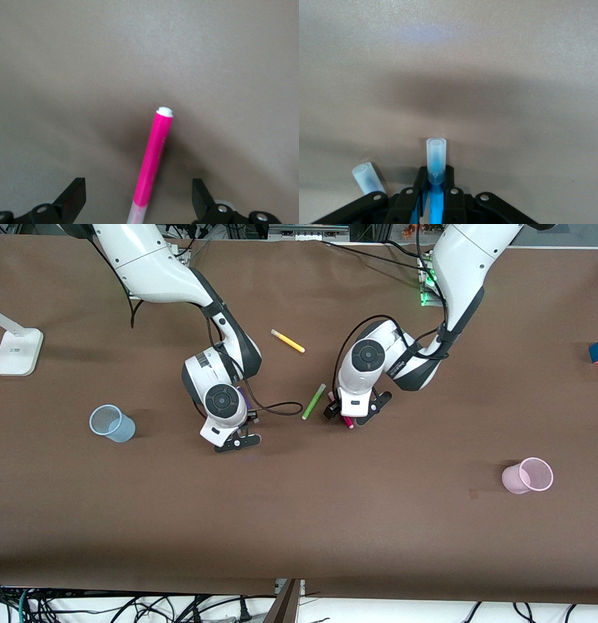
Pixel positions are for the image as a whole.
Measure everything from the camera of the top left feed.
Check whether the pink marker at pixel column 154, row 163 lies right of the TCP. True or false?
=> True.
